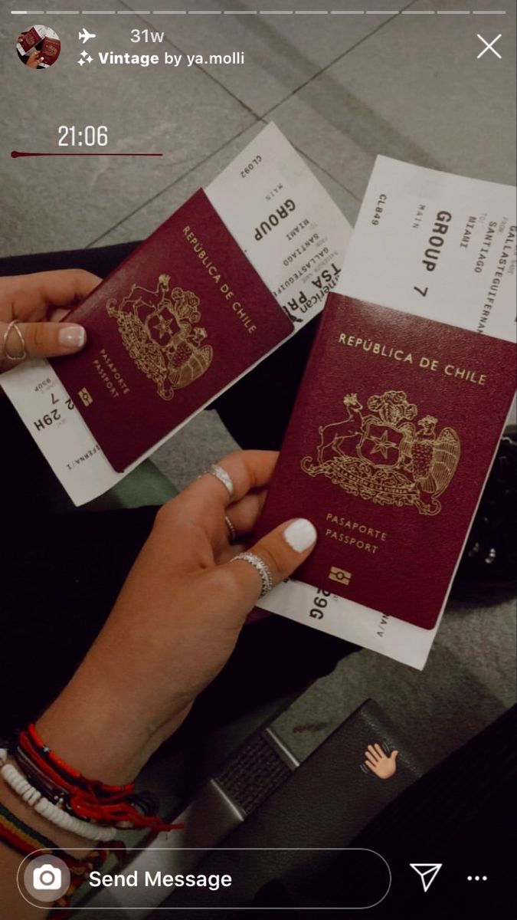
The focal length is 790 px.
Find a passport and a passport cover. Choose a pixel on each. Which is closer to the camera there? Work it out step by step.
Passport: at (169, 333), depth ≈ 38.5 cm
Passport cover: at (390, 454), depth ≈ 34.0 cm
Comparison: 34.0 < 38.5
Closer: passport cover
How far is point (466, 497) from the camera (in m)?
0.34
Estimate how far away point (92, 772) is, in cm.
30.8
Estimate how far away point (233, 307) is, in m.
0.38
